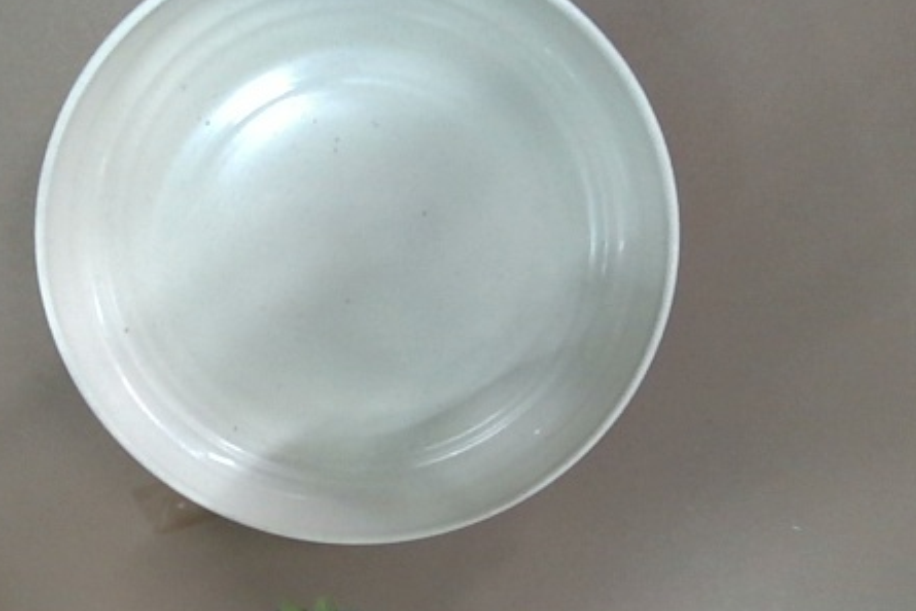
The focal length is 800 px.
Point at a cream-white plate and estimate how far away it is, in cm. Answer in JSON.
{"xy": [359, 200], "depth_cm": 25.7}
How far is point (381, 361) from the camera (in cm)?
28.2
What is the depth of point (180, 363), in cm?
27.6
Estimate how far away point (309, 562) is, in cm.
32.9
